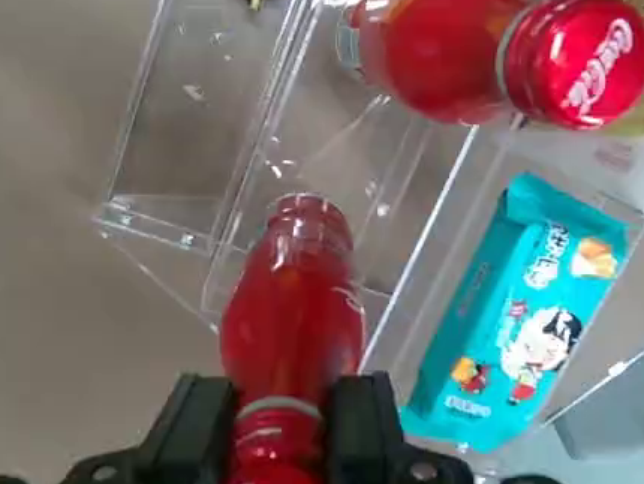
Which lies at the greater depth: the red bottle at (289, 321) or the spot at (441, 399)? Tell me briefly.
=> It would be the spot at (441, 399).
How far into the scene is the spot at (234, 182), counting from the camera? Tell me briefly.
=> 38.2cm from the camera.
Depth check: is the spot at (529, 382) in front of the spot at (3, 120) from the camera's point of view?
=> yes
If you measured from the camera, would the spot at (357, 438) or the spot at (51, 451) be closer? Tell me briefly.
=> It looks like the spot at (357, 438) is nearer.
